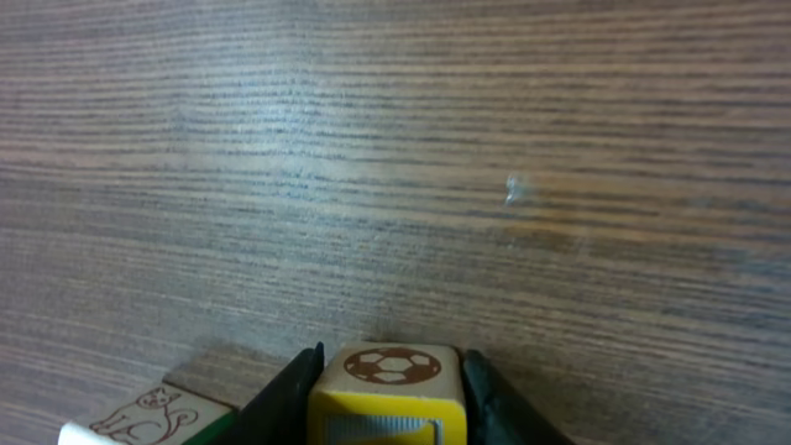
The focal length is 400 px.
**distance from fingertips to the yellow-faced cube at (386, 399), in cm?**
2.0 centimetres, roughly.

